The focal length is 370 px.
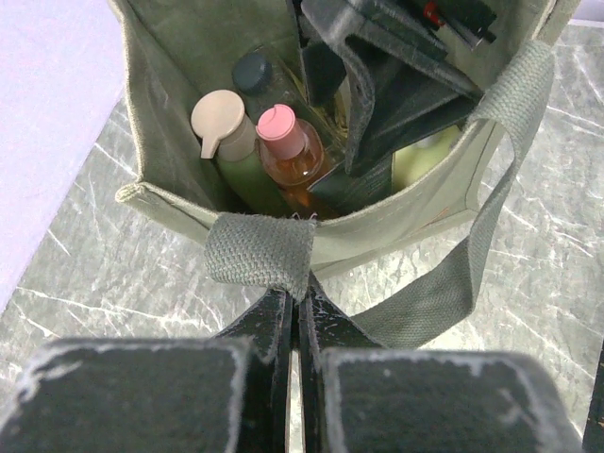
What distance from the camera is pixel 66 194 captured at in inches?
22.16

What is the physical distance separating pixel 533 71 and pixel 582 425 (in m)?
0.359

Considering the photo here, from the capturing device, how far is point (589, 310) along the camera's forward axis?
36.1 cm

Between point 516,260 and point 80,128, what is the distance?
0.617 m

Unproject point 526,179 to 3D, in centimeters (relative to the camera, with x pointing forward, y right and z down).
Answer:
(41.2, 25.3, -5.6)

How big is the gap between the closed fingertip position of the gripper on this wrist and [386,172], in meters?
0.139

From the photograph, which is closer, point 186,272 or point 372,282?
point 372,282

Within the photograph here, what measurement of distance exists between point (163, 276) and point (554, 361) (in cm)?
45.0

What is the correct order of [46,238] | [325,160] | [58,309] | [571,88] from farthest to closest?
[46,238], [58,309], [571,88], [325,160]

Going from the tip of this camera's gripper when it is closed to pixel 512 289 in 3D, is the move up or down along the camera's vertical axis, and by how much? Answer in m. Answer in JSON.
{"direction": "down", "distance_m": 0.044}

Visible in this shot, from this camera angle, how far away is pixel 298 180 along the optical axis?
295mm

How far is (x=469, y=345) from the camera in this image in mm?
376

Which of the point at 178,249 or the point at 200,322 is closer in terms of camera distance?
the point at 200,322

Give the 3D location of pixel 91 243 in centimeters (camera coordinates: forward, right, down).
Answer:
(52.5, -30.1, 2.0)

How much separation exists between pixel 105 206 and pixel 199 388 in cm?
58.1

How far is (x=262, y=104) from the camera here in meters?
0.327

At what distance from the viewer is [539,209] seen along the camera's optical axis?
1.311 ft

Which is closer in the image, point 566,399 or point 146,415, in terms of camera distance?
point 146,415

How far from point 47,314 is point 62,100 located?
0.302 metres

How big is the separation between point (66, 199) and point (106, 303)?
0.188 meters

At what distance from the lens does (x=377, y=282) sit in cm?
41.6

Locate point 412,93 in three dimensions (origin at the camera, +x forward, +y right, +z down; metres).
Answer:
(0.166, 0.051, -0.061)

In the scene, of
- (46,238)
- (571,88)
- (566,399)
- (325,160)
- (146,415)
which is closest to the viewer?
(146,415)

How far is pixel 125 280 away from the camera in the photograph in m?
0.494

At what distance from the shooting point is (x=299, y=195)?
31.0 centimetres

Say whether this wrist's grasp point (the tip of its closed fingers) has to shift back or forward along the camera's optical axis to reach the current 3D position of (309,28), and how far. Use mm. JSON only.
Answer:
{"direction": "forward", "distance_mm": 43}

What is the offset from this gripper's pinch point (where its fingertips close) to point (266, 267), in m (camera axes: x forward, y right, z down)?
(-0.038, -0.012, -0.007)
